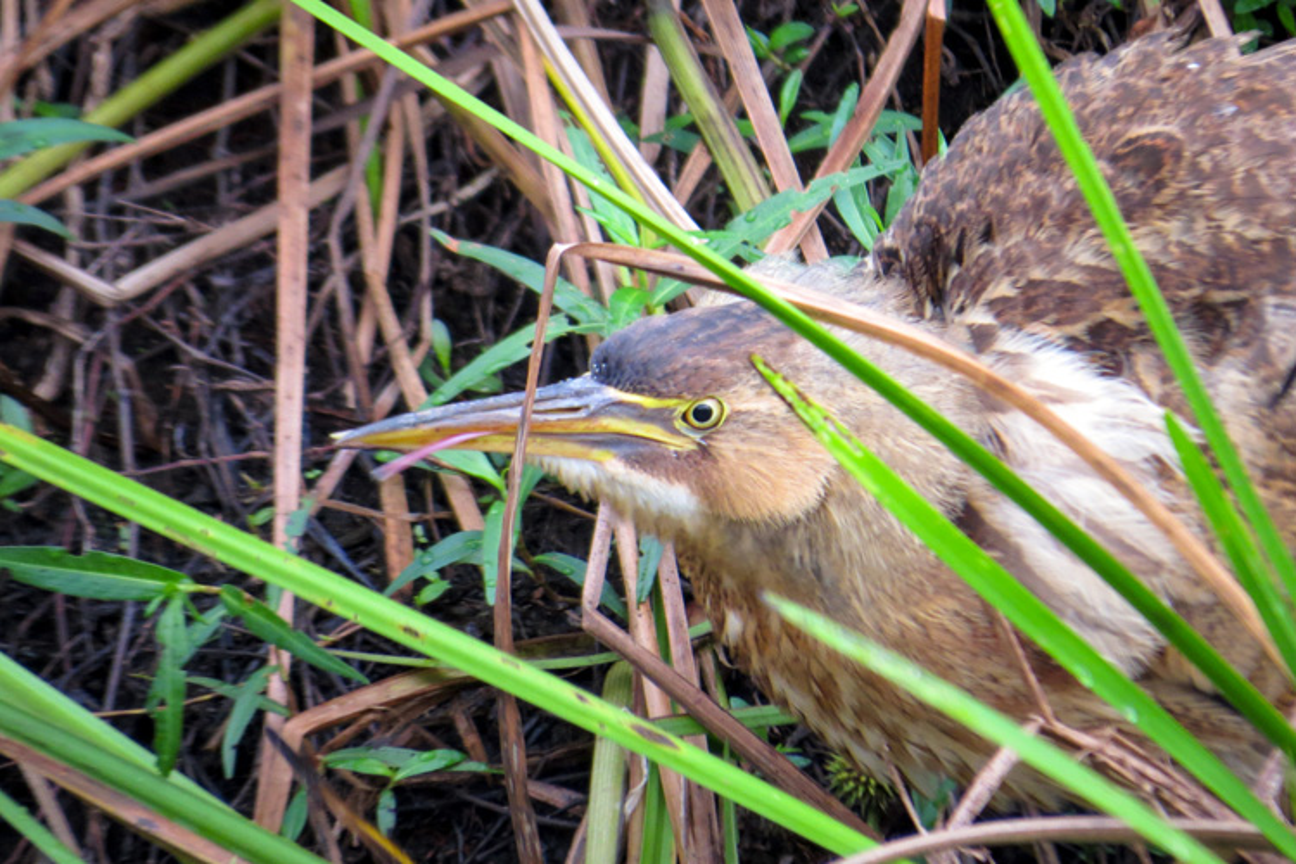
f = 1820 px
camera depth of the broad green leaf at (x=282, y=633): 0.382 metres
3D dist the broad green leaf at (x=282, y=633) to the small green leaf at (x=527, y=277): 0.104 metres
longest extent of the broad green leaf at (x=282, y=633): 0.036 metres
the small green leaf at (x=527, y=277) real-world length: 0.045 metres
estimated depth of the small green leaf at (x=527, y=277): 0.431 metres
